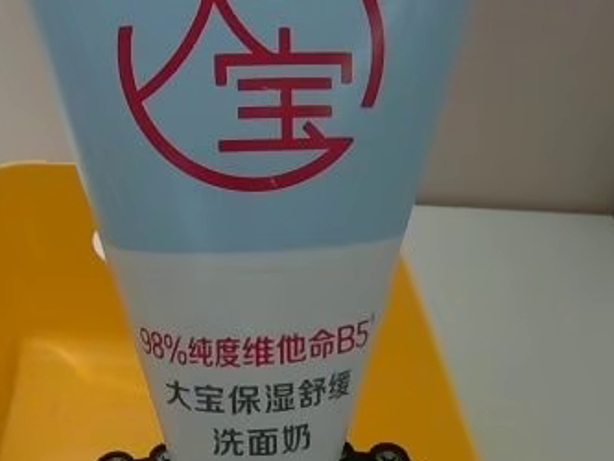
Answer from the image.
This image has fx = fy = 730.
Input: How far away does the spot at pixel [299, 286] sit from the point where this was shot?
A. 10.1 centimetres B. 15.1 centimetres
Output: A.
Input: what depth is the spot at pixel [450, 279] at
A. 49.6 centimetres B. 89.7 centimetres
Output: A.
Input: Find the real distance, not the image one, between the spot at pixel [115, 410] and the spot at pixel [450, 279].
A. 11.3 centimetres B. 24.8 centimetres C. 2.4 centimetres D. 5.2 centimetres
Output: B.
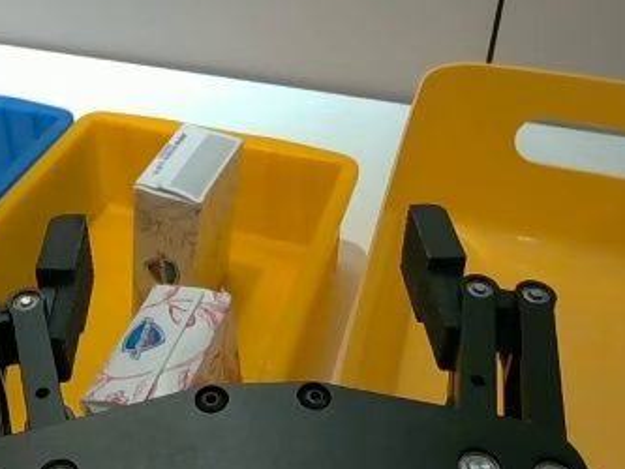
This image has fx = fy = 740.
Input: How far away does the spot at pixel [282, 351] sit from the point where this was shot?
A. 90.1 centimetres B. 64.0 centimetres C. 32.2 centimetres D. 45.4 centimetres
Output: C.
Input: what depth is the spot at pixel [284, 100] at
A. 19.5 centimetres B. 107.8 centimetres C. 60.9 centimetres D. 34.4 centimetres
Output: C.
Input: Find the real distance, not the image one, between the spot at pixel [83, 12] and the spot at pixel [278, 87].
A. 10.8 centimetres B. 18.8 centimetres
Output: B.
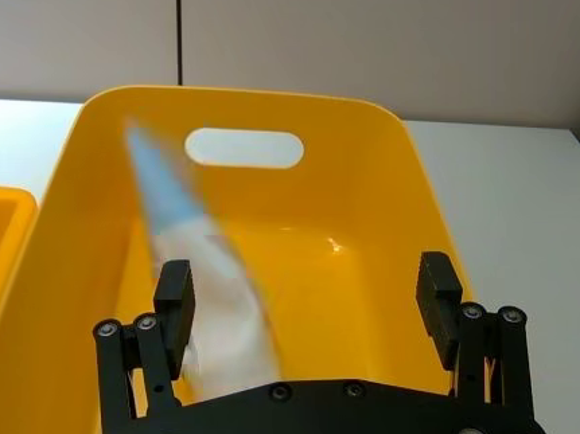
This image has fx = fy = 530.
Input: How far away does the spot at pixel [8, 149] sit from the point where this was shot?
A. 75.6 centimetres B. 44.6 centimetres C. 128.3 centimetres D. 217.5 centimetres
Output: B.
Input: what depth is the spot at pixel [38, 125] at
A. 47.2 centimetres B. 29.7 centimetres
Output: A.
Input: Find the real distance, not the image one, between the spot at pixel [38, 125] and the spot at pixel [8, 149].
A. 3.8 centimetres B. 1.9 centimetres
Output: A.
